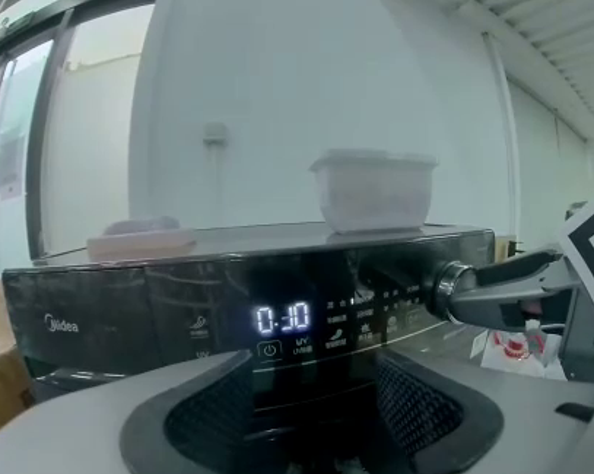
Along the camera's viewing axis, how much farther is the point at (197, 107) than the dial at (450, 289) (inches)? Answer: 26
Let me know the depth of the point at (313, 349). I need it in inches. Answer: 7
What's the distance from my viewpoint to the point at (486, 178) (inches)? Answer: 43
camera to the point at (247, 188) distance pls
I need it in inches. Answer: 35
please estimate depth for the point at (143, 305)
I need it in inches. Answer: 6
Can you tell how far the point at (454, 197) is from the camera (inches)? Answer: 42
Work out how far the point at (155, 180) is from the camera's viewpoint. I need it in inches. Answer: 33
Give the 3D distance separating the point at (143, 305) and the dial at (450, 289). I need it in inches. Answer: 11
